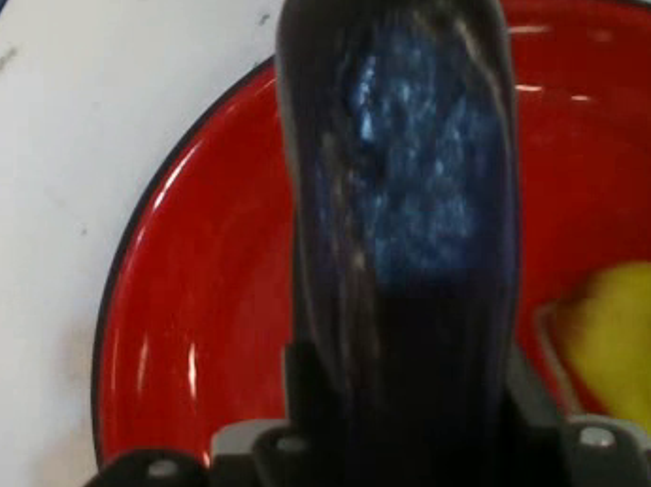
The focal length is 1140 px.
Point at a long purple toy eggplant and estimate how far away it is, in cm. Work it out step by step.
Location: (393, 38)
Opposite edges: (297, 267), (518, 253)
Size in the image = sqrt((518 - 297)^2 + (267 - 253)^2) = 221 px
Physical size ≈ 2.9 cm
Depth = focal length * physical size / size in the image = 1140 * 2.9 / 221 = 15.0 cm
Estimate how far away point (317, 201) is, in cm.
15.0
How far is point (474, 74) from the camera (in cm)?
14.5
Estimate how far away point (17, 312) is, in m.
0.405
